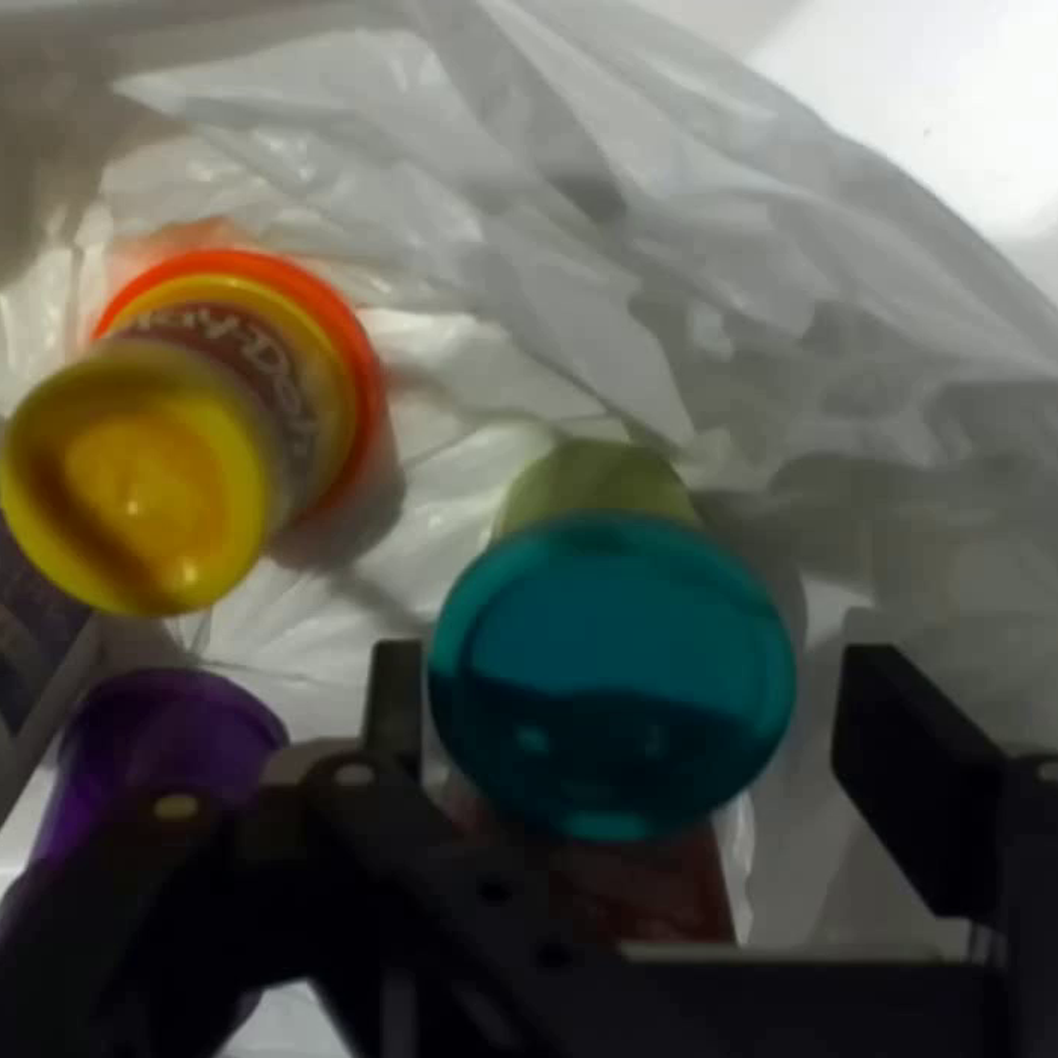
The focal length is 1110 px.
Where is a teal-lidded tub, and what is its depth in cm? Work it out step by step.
Location: (609, 680)
Edge pixels: (493, 530), (719, 808)
Span in pixels = sqrt((719 - 493)**2 + (808 - 530)**2) = 358 px
Real span ~ 4.9 cm
Distance = focal length * real span / span in pixels = 1110 * 4.9 / 358 = 15.2 cm
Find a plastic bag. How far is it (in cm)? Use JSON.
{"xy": [549, 150], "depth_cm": 13.2}
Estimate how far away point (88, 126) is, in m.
0.178
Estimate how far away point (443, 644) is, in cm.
15.1
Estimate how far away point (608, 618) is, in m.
0.148
